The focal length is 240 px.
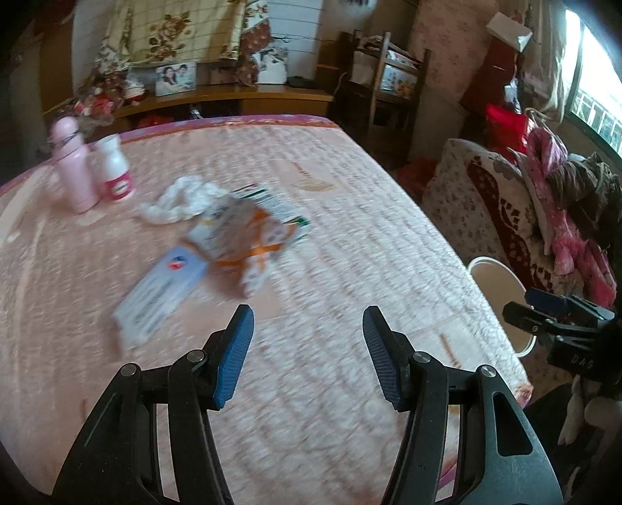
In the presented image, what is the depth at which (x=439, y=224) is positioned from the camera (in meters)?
0.941

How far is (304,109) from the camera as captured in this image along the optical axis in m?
1.249

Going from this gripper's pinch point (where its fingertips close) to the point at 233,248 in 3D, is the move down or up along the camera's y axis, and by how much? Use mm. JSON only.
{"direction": "up", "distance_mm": 41}

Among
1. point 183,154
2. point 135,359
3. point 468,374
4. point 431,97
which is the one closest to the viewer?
point 468,374

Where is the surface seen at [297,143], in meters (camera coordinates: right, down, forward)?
(-0.020, -0.251, 0.503)

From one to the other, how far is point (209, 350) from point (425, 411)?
7.7 centimetres

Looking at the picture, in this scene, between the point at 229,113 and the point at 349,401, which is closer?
the point at 349,401

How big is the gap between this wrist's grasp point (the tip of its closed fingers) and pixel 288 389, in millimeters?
93

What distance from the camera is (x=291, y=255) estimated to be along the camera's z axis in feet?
0.909

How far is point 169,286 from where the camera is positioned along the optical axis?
0.660 feet

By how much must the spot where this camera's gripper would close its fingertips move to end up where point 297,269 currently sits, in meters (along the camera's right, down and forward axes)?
(-0.010, -0.018, 0.134)

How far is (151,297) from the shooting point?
7.42 inches

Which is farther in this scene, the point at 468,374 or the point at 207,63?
the point at 207,63

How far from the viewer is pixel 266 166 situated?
1.342ft

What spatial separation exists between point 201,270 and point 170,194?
0.497 feet

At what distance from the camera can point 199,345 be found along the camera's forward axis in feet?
0.618

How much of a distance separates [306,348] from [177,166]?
1.281 ft

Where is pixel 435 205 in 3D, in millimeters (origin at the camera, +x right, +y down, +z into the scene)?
(580, -218, 954)

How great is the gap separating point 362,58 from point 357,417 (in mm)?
1679

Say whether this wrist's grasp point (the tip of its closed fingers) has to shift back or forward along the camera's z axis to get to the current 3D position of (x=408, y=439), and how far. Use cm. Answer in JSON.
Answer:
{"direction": "back", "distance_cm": 8.7}

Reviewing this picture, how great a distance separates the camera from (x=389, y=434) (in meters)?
0.155

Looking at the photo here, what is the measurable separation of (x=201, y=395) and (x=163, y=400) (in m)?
0.018

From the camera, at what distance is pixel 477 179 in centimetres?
66.2

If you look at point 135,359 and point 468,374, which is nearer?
point 468,374

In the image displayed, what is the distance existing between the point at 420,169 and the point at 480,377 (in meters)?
1.416

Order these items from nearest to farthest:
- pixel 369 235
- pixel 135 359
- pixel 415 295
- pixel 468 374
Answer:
1. pixel 468 374
2. pixel 135 359
3. pixel 415 295
4. pixel 369 235

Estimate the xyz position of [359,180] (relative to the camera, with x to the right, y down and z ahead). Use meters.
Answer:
(0.097, -0.138, 0.425)
